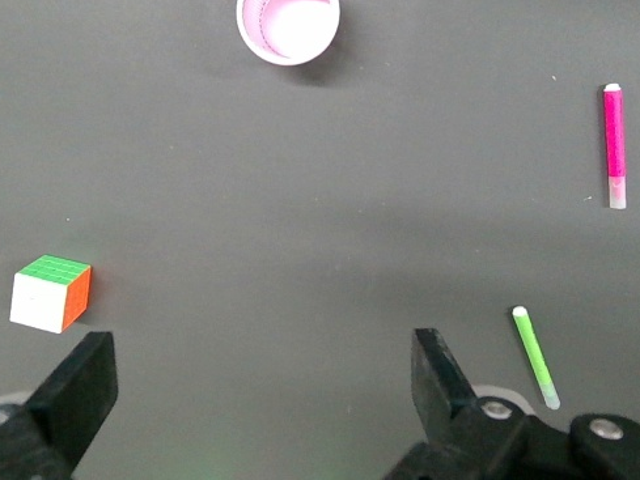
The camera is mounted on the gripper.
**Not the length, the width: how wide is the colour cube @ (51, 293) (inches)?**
3.3 in.

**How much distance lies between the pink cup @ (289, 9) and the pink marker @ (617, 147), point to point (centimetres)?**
36.8 cm.

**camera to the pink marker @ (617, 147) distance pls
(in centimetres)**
52.2 cm.

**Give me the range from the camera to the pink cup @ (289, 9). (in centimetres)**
52.4 cm.

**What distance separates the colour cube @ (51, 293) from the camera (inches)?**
21.7 in.

